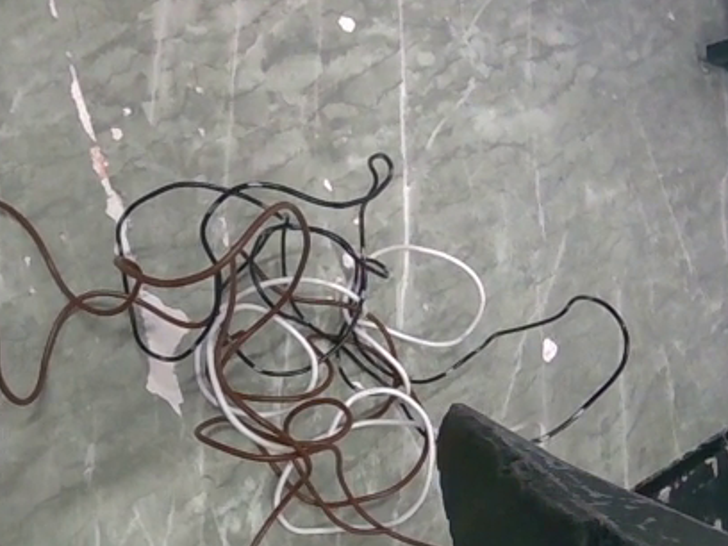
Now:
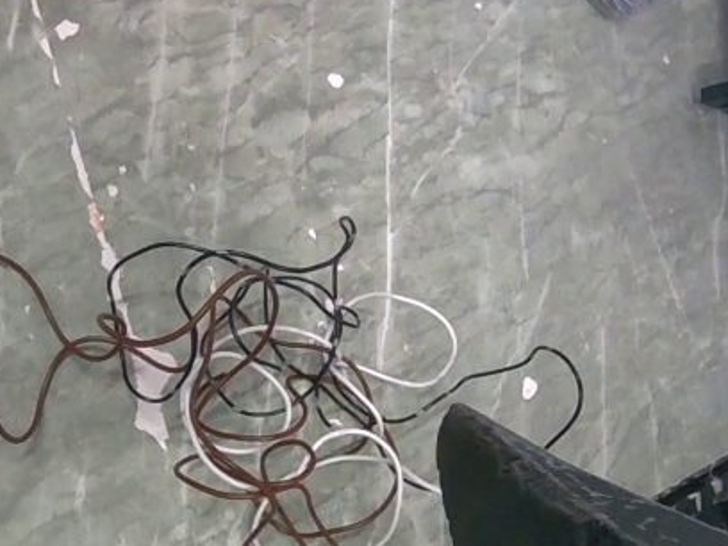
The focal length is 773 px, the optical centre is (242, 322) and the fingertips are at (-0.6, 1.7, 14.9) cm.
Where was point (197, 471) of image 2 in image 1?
[220, 434]
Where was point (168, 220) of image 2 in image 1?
[177, 167]
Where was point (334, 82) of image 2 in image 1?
[346, 26]
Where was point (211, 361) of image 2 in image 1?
[234, 313]
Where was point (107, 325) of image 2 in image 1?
[127, 269]
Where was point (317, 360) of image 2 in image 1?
[337, 319]
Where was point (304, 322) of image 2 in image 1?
[322, 277]
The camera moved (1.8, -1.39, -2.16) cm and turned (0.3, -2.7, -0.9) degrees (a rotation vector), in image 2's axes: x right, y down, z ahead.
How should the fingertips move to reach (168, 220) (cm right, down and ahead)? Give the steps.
In image 1: (177, 167)
Lens distortion: small
Without the rotation = (177, 167) rotated by (-0.3, 2.7, 0.9) degrees = (216, 171)
Shift in y = 171 - 220 = -49 px
Pixels from centre = 171 - 322 = -151 px
Depth = (focal length * move down - pixels from centre * move ahead) / shift = (773 * (-1.39) - (-151) * (-2.16)) / (-49) = (-1074.47 - 326.16) / (-49) = -1400.63 / (-49) = 28.6 cm
Right of the camera = (x - centre x) * depth / focal length = (168 - 242) * 28.6 / 773 = -2.7 cm
Down from the camera = (y - centre y) * depth / focal length = (220 - 322) * 28.6 / 773 = -3.8 cm
From the fingertips = (right, down, depth) - fingertips = (-2.7, -3.8, 28.6) - (-0.6, 1.7, 14.9) = (-2.1, -5.5, 13.7) cm
If I closed now, would that point be between the fingertips? no
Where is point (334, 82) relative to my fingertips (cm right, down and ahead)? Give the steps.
In image 1: (346, 26)
Lens distortion: small
Without the rotation = (346, 26) rotated by (-0.3, 2.7, 0.9) degrees = (388, 30)
Shift in x = 388 - 334 = 54 px
Pixels from centre = 388 - 242 = 146 px
Depth = (focal length * move right - pixels from centre * move ahead) / shift = (773 * 1.8 - 146 * (-2.16)) / 54 = (1391.4 - (-315.36)) / 54 = 1706.76 / 54 = 31.6 cm
Right of the camera = (x - centre x) * depth / focal length = (334 - 242) * 31.6 / 773 = 3.8 cm
Down from the camera = (y - centre y) * depth / focal length = (82 - 322) * 31.6 / 773 = -9.8 cm
From the fingertips = (right, down, depth) - fingertips = (3.8, -9.8, 31.6) - (-0.6, 1.7, 14.9) = (4.4, -11.5, 16.7) cm
If I closed now, would that point be between the fingertips? no
